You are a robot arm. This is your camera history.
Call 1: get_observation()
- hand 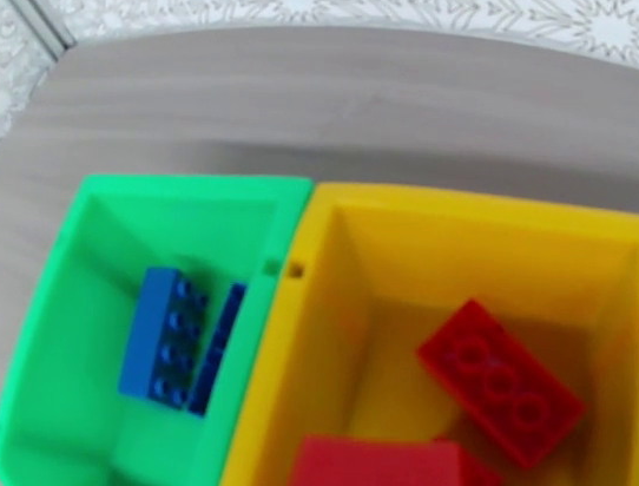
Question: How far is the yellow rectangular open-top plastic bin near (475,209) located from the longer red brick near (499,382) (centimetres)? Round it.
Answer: 7 cm

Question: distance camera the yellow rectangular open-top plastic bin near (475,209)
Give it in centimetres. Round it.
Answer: 15 cm

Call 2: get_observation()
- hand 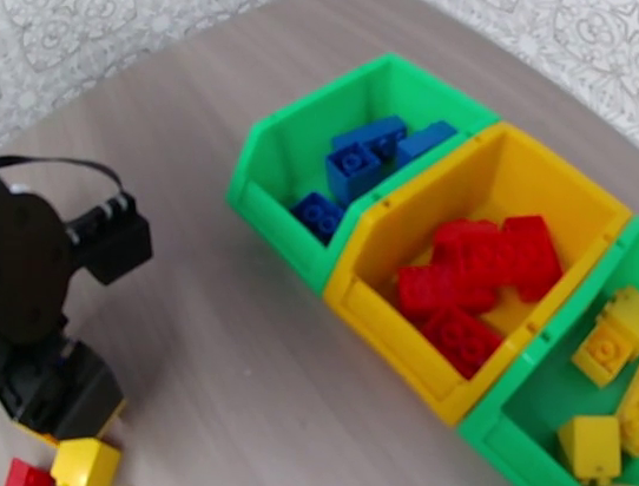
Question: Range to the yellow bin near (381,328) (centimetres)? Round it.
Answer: 30 cm

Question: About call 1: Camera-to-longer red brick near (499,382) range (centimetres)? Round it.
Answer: 17 cm

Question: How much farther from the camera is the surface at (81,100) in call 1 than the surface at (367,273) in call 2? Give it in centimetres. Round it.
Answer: 9 cm

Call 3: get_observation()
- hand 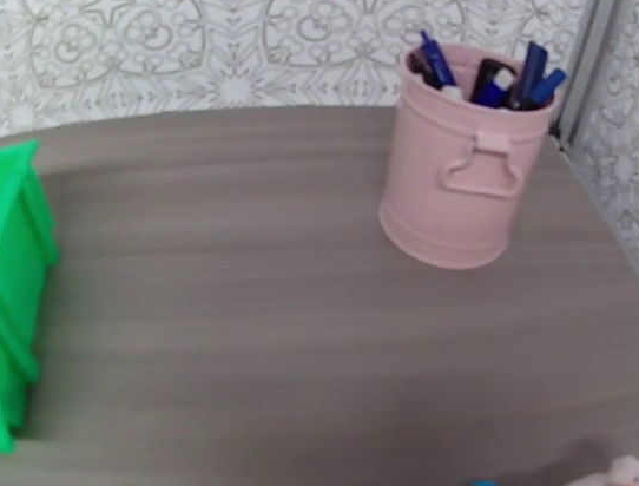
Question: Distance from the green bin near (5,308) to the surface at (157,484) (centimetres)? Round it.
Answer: 12 cm

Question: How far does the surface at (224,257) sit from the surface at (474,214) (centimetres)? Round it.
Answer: 16 cm

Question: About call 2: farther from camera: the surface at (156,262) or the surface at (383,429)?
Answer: The surface at (156,262)

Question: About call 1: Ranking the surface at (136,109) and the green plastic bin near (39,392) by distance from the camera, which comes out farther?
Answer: The surface at (136,109)

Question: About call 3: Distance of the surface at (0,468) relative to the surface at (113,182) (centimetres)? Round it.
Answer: 24 cm

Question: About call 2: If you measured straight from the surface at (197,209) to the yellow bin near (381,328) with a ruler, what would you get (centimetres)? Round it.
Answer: 21 cm

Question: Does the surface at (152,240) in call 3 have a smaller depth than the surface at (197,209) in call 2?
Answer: Yes

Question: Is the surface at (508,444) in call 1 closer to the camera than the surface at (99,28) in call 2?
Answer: Yes

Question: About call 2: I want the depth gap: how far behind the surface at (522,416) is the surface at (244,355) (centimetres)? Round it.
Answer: 5 cm

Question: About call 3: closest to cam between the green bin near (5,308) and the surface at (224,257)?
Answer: The green bin near (5,308)

